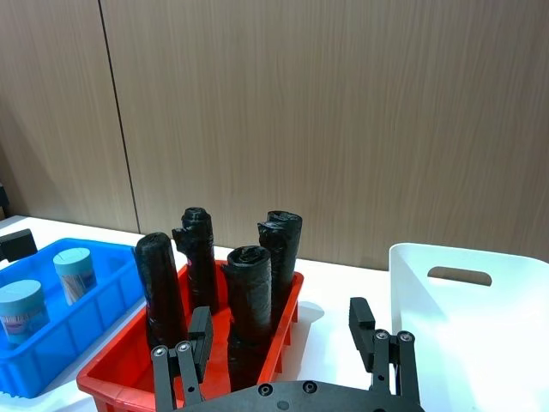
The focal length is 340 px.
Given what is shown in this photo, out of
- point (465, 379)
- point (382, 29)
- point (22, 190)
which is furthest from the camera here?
point (22, 190)

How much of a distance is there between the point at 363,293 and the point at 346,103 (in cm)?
30.8

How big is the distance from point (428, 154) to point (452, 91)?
94 mm

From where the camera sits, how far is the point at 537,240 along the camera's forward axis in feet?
1.69

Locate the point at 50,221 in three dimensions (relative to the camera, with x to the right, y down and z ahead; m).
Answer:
(-0.557, 0.037, 0.838)

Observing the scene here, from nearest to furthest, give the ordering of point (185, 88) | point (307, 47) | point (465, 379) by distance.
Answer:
point (465, 379), point (307, 47), point (185, 88)

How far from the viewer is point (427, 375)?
398 millimetres

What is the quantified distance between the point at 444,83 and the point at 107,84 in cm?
59.8

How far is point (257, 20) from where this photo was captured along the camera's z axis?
1.739 feet

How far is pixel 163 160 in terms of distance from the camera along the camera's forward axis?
0.68 metres

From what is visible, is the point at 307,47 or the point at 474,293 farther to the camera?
the point at 307,47

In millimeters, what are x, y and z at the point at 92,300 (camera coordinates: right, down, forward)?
(-235, 123, 436)

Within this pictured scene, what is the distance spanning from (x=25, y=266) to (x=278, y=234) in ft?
1.33

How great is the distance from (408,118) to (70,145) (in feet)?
2.26

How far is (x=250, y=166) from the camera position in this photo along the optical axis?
623 millimetres

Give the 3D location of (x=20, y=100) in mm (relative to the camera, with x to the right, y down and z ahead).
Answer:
(-556, -232, 735)

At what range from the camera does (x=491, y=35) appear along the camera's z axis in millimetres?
443

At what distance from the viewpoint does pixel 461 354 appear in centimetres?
42.4

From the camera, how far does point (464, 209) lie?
53.2 centimetres

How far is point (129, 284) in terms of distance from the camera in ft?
1.68

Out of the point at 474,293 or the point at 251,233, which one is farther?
the point at 251,233

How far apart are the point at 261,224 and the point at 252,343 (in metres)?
0.14

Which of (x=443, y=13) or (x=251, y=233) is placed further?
(x=251, y=233)
